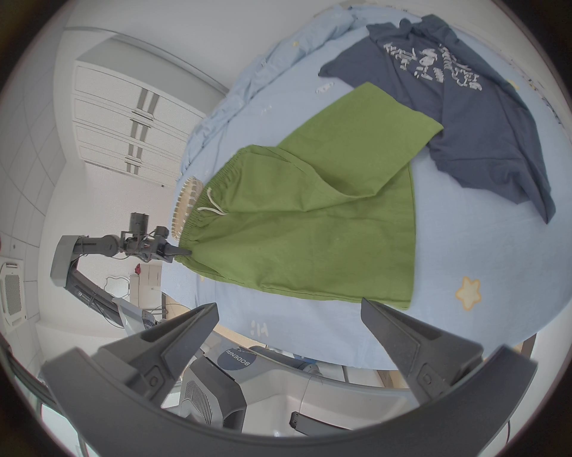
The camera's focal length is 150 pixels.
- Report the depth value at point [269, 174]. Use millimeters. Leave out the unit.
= 294
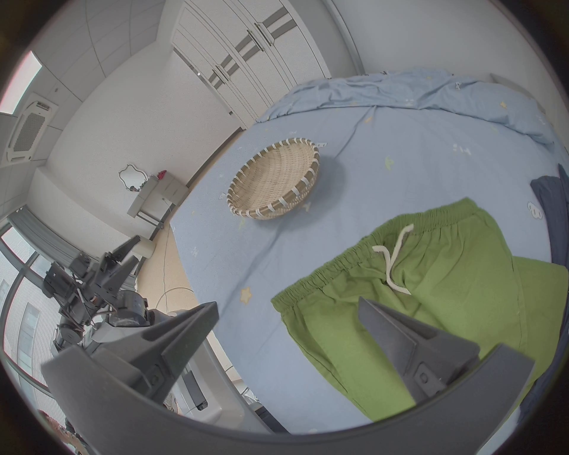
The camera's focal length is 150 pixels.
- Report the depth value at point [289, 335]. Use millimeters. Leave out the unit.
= 226
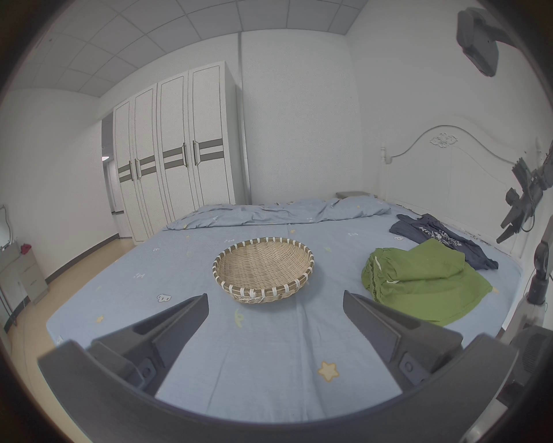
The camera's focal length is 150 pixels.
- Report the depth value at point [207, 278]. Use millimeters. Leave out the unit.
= 447
